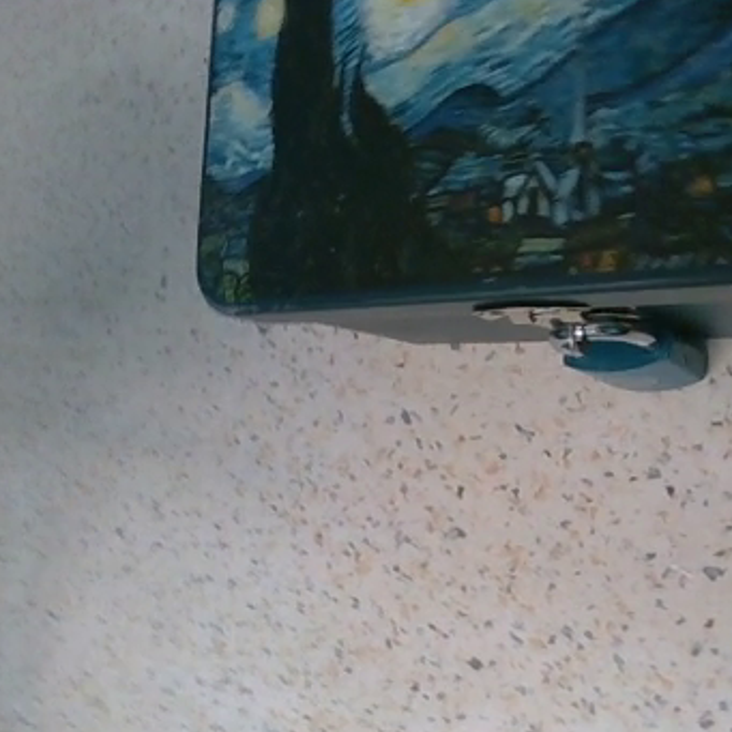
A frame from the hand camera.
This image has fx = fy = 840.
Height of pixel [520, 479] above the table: 0.0in.
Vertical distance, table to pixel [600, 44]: 2.9in.
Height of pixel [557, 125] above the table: 2.9in.
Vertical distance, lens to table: 7.9in.
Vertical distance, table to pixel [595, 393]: 0.0in.
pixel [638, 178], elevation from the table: 2.9in.
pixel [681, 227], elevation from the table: 2.9in.
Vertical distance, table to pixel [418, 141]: 2.9in.
